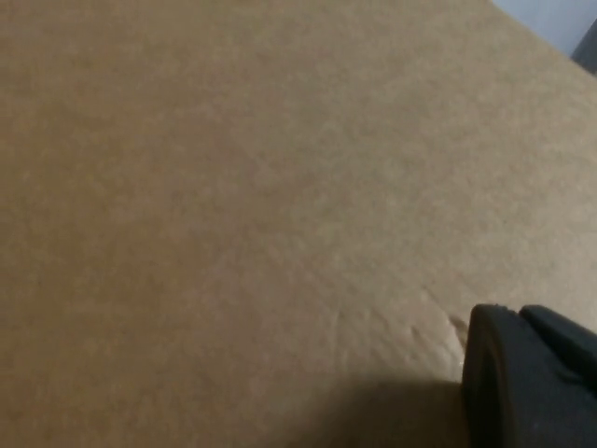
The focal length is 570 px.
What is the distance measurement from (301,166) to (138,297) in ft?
0.216

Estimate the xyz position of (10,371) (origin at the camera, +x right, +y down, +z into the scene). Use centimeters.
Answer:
(-5.8, 2.9, 11.5)

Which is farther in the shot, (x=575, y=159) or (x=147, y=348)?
(x=575, y=159)

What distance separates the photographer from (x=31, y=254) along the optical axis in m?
0.133

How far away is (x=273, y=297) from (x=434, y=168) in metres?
0.077

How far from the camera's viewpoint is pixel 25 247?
0.441 ft

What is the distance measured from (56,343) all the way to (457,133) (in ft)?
0.477

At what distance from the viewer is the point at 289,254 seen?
15.0 cm

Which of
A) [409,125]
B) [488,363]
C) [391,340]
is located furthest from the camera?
[409,125]

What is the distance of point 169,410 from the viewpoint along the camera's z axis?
0.117 meters

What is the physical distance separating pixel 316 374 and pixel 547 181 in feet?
0.377

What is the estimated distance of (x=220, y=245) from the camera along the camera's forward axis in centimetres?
14.7

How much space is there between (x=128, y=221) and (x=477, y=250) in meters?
0.098

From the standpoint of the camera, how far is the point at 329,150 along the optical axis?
7.10 inches

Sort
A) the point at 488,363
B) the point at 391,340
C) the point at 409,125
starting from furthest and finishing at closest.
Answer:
the point at 409,125 > the point at 391,340 > the point at 488,363

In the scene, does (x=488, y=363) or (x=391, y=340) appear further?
(x=391, y=340)

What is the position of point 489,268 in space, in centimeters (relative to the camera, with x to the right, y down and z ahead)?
(5.4, 1.1, 16.3)

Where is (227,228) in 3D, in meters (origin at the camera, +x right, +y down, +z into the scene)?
(-0.020, 0.000, 0.151)

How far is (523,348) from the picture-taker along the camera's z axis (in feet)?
0.319

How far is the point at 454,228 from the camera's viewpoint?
170 mm

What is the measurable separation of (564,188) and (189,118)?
127 millimetres

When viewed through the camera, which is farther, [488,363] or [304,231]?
[304,231]

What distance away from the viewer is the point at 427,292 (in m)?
0.152
